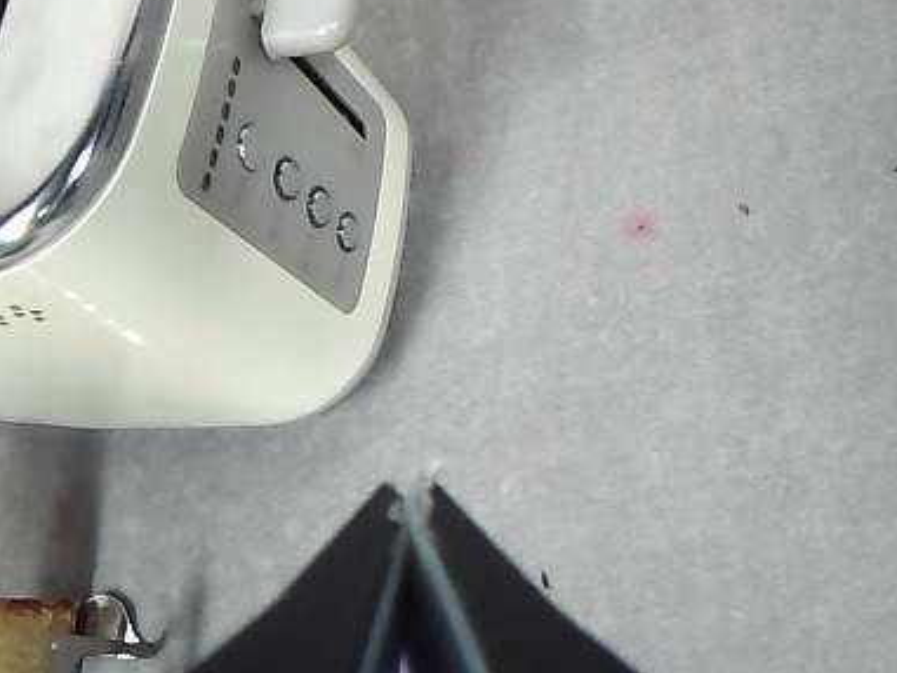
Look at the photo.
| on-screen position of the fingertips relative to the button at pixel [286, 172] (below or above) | Below. |
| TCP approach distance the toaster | 5.7 inches. |
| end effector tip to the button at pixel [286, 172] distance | 8.2 inches. |
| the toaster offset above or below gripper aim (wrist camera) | Up: 0.4 inches. |
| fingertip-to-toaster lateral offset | Left: 3.9 inches. |
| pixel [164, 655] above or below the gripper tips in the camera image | Below. |
